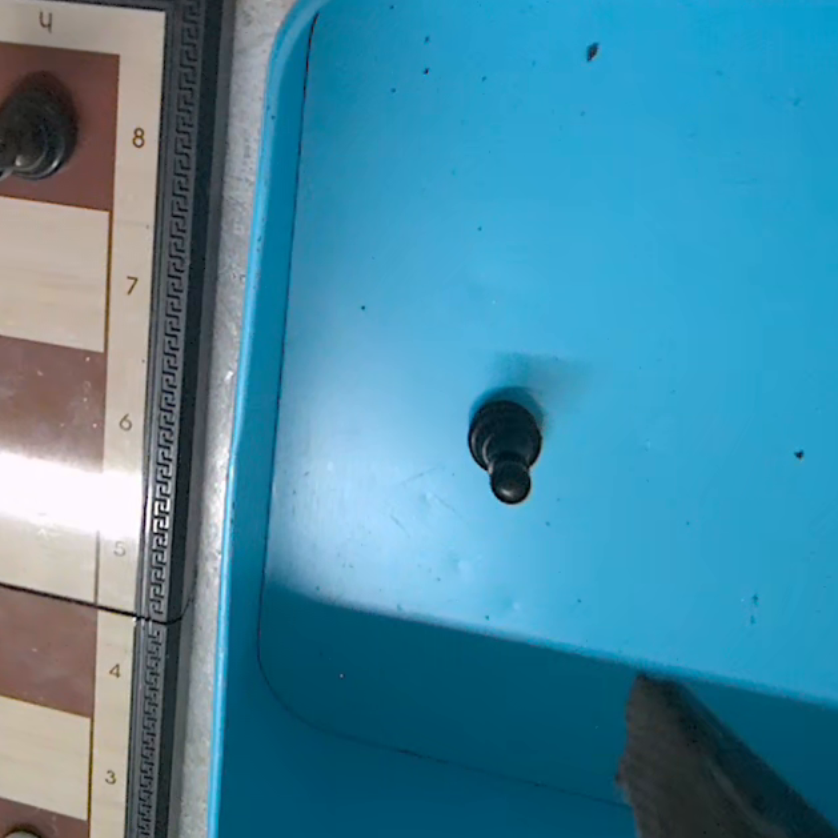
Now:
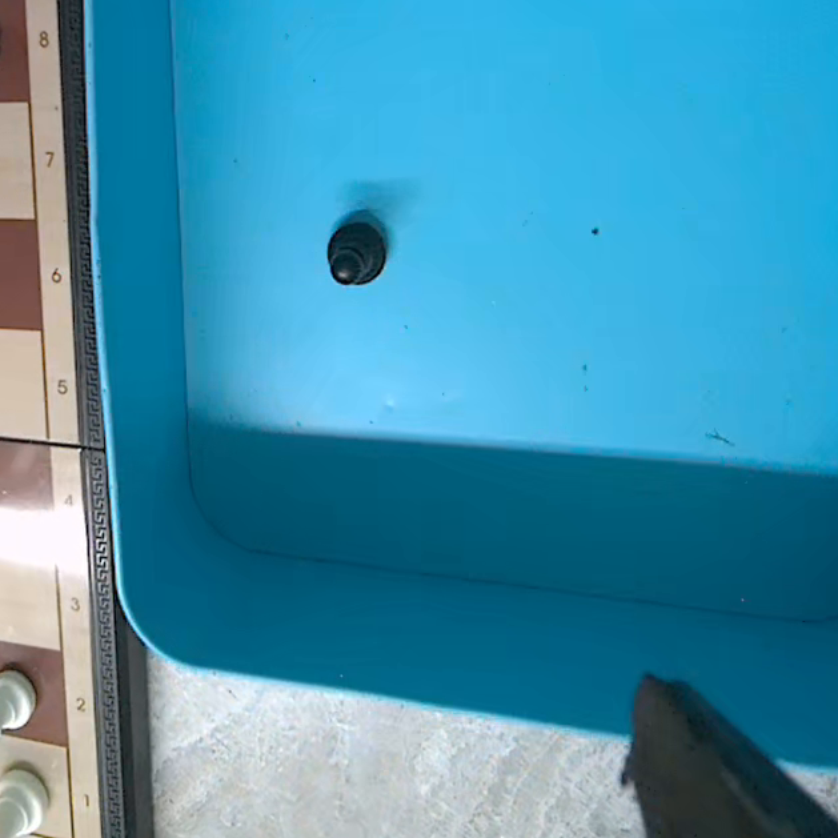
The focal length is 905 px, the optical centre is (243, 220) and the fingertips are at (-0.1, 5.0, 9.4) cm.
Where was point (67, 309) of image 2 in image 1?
[136, 463]
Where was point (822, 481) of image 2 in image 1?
out of view
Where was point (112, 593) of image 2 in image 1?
[158, 772]
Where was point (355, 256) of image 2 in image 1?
[512, 452]
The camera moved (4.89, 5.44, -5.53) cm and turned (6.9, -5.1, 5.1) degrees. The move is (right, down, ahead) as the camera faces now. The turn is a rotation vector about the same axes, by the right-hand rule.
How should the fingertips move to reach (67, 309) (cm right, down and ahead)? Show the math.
Match in image 1: (136, 463)
Lens distortion: small
Corrected for the turn = (136, 463) rotated by (-6.9, 5.1, -5.1) degrees = (242, 588)
Disparity in y = 588 - 309 = 279 px
Pixels from centre = 588 - 220 = 368 px
Depth = (focal length * move down - pixels from centre * move ahead) / disparity = (905 * 5.44 - 368 * (-5.53)) / 279 = (4923.2 - (-2035.04)) / 279 = 6958.24 / 279 = 24.9 cm
Right of the camera ~ -4.9 cm
Down from the camera ~ 2.3 cm
Offset = (right, down, depth) - fingertips = (-4.9, 2.3, 24.9) - (-0.1, 5.0, 9.4) = (-4.8, -2.7, 15.5) cm
Between the fingers? no
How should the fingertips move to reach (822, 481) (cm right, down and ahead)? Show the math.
Match in image 1: out of view, so can't triangulate
Depth ~ 22.0 cm
Right of the camera ~ 14.1 cm
Down from the camera ~ 6.0 cm
Offset = (right, down, depth) - fingertips = (14.1, 6.0, 22.0) - (-0.1, 5.0, 9.4) = (14.2, 1.0, 12.6) cm
Between the fingers? no
